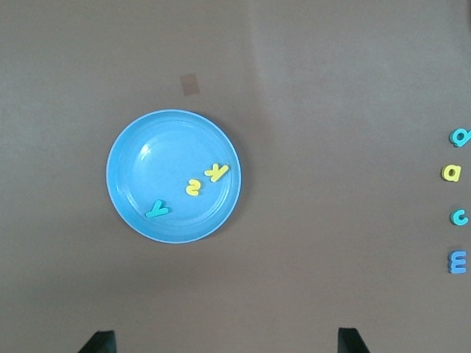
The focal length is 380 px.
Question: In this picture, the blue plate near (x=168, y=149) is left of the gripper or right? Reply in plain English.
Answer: Left for the blue plate near (x=168, y=149).

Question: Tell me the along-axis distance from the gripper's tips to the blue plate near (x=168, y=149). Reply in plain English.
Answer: Approx. 40.8 cm.

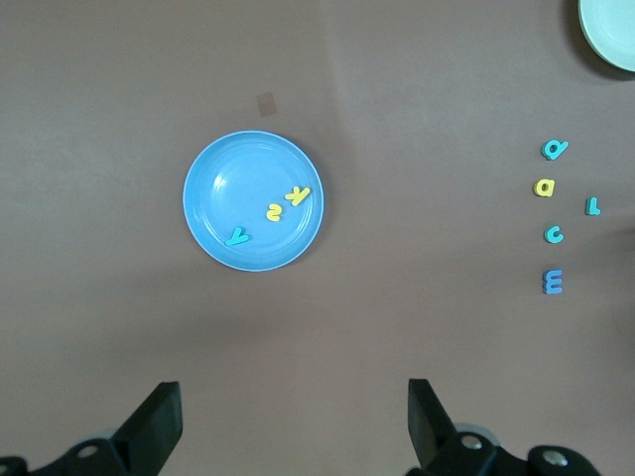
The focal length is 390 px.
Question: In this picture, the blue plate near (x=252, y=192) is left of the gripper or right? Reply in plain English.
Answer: Left for the blue plate near (x=252, y=192).

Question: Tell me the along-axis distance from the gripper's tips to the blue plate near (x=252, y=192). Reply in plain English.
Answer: Approx. 40.3 cm.

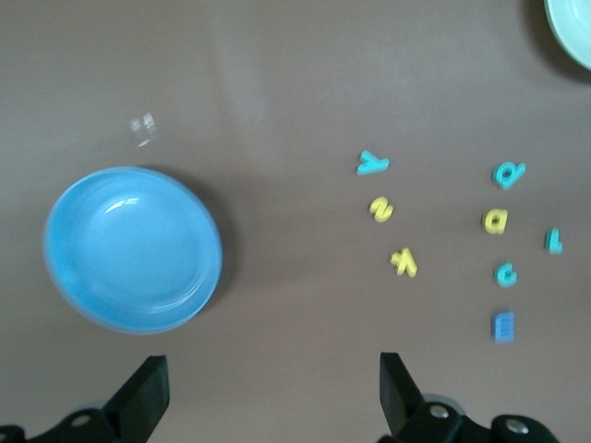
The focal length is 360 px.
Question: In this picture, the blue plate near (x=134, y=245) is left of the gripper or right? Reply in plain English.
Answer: Left for the blue plate near (x=134, y=245).

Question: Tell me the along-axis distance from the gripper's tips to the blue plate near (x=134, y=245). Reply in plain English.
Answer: Approx. 26.3 cm.

